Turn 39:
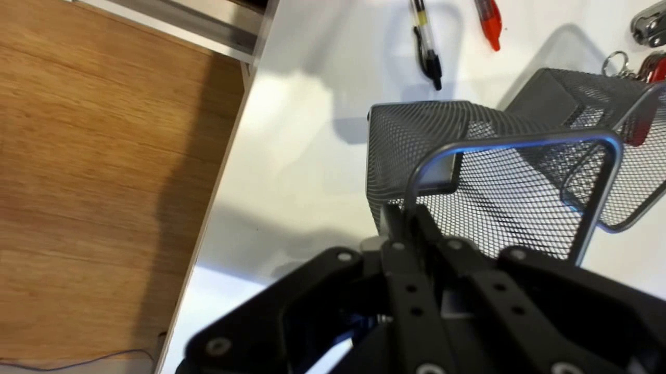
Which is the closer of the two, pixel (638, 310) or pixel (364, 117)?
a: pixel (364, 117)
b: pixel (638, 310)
b
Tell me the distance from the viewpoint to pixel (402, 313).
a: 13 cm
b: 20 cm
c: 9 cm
c
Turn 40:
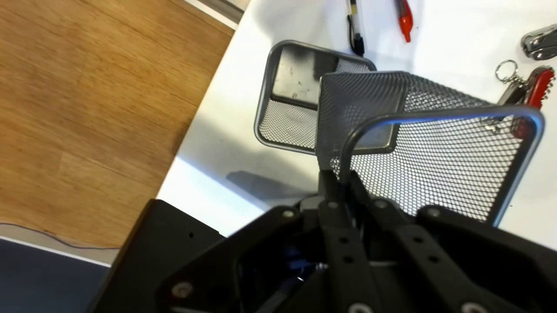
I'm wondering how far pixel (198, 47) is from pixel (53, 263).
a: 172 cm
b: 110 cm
b
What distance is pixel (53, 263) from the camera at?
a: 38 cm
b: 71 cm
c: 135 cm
c
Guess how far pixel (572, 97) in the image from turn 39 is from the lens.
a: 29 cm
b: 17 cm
a
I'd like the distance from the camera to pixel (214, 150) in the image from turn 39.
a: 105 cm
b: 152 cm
a
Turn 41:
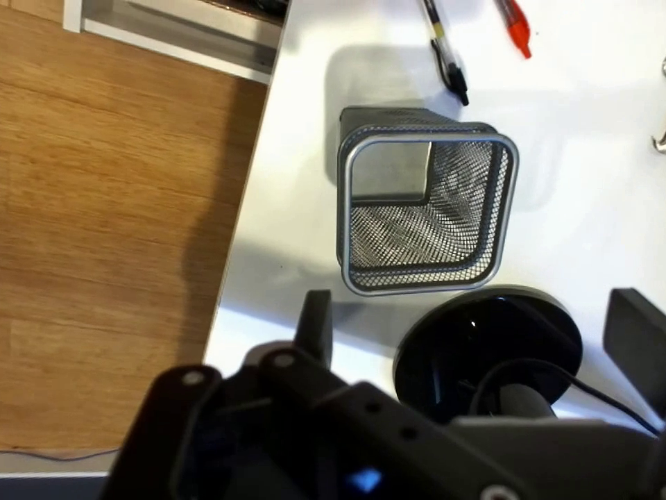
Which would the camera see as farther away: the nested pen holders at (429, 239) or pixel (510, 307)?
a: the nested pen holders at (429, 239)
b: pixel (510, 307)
b
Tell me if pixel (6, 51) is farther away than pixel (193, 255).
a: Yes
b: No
b
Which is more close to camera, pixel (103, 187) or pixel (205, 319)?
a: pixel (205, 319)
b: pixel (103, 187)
b
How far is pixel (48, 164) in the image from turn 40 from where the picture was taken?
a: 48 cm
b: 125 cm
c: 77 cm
b
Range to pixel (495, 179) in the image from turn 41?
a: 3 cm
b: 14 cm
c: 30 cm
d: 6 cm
c
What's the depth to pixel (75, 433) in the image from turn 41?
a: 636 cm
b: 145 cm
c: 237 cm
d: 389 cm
b
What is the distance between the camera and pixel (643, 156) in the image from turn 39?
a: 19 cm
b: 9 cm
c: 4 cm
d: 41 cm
d
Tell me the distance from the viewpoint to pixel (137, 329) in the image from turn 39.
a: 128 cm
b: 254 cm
a
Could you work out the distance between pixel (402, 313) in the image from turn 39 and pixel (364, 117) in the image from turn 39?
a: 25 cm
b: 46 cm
a
